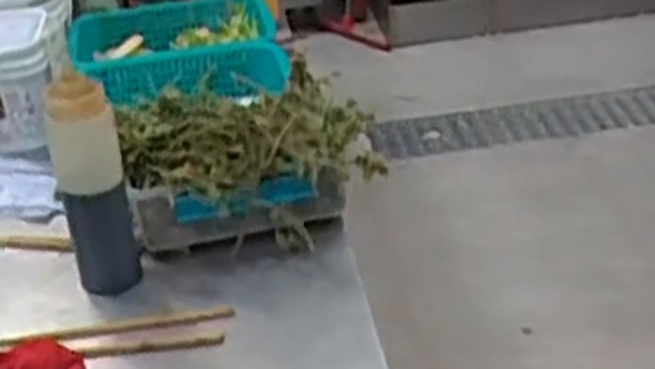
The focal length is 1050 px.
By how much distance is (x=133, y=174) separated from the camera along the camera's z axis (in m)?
1.139

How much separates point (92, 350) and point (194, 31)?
68.4 centimetres

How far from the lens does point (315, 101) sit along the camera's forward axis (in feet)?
4.043

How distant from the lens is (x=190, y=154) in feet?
3.727

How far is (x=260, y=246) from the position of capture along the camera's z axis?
117.1cm

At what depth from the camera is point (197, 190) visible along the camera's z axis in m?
1.087

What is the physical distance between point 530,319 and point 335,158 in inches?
56.13

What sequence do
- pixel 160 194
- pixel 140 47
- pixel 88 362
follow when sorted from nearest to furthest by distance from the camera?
pixel 88 362 < pixel 160 194 < pixel 140 47

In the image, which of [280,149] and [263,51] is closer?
[280,149]

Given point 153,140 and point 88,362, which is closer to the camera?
point 88,362

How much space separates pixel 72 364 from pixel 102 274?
0.447ft

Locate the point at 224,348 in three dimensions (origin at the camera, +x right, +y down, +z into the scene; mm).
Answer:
(-98, 157, 1004)

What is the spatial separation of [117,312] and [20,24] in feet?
1.822

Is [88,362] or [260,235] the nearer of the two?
[88,362]

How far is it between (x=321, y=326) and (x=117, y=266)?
0.761ft

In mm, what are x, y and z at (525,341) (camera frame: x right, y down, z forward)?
(445, 352, 2369)

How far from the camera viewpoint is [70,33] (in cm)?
150.8

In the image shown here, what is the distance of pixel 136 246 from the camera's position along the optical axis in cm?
113.4

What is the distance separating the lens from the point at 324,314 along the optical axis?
1.036 m

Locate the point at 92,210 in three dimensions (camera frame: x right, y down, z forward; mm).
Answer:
(-238, 26, 1065)

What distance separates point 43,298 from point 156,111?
0.234 m

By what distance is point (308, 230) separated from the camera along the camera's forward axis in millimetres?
1176

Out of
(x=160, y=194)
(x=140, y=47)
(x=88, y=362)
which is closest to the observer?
(x=88, y=362)
